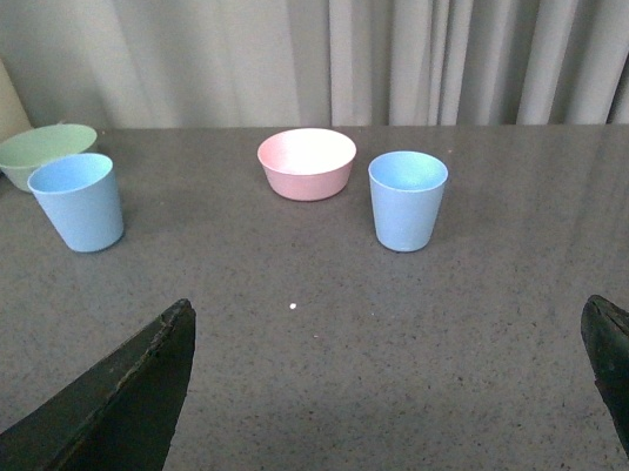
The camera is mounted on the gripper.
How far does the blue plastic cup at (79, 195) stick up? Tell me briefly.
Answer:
Its top is 0.081m up.
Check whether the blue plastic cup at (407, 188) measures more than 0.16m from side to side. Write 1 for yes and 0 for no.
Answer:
0
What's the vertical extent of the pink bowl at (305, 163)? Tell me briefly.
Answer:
It stands 0.044m high.
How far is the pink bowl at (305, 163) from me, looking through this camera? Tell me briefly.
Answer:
Roughly 0.621m.
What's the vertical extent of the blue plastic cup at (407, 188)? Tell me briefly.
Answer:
It stands 0.082m high.
